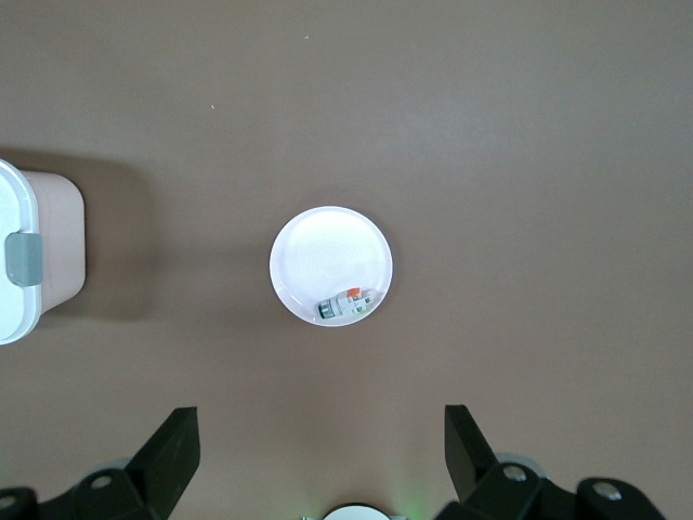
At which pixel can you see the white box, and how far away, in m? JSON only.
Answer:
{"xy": [31, 255], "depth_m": 0.503}

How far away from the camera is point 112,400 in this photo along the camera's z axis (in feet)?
2.314

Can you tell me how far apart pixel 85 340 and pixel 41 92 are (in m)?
0.388

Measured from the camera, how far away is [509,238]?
63.0 centimetres

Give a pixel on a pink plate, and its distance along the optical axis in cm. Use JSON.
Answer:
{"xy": [326, 248], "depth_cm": 63.9}

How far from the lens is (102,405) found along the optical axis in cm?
70.8

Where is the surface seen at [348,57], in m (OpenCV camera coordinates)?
(-0.001, -0.289, 0.591)

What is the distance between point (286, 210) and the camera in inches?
25.00

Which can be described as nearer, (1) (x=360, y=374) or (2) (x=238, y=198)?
(2) (x=238, y=198)

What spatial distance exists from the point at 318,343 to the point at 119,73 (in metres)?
0.502

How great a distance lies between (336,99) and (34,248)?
43.6 cm

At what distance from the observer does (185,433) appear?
13.8cm

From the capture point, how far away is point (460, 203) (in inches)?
24.52

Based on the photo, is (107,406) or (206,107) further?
(107,406)

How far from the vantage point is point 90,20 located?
0.594 metres

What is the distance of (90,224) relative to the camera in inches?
25.55

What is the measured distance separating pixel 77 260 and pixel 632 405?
35.55 inches

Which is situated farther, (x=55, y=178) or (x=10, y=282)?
(x=55, y=178)

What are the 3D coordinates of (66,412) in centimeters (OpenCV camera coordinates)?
(-48.5, 25.8, 71.2)
